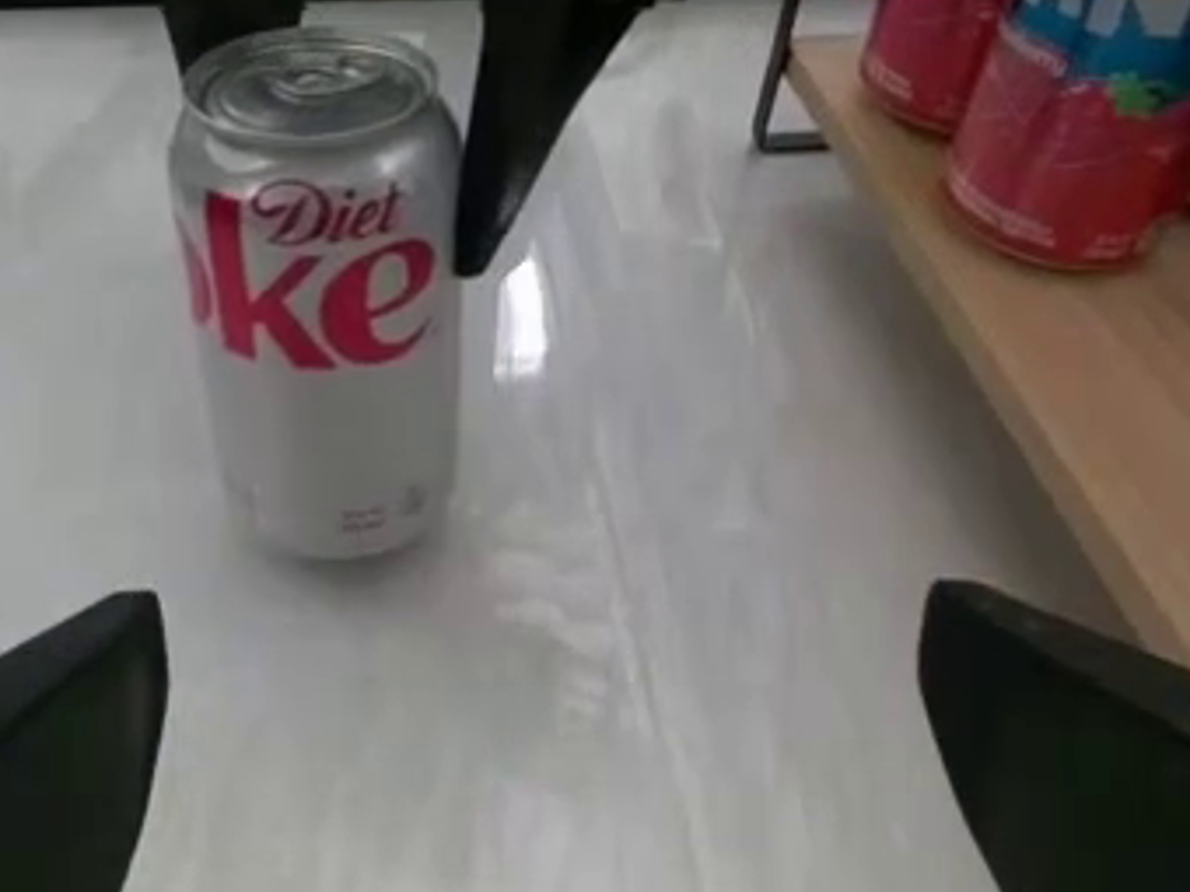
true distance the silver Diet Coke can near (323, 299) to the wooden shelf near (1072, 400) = 19.9 centimeters.
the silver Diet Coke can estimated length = 12.6 centimeters.
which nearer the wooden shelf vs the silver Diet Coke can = The silver Diet Coke can.
